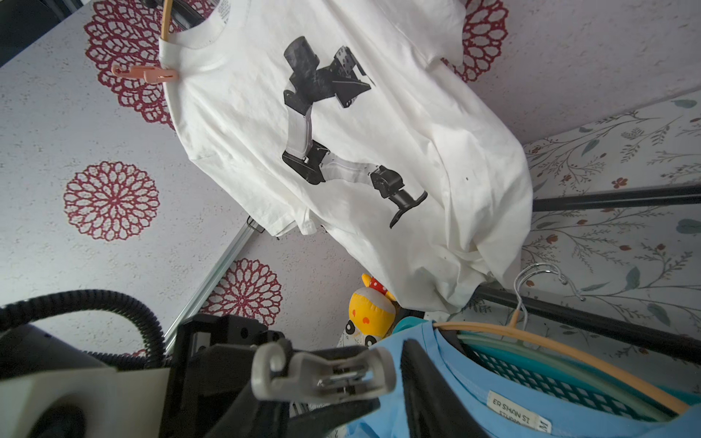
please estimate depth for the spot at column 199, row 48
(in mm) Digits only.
351
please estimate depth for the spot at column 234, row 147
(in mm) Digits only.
397
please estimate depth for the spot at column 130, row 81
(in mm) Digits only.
581
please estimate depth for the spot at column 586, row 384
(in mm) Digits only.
184
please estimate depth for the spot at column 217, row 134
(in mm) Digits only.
390
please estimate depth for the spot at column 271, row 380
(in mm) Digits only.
71
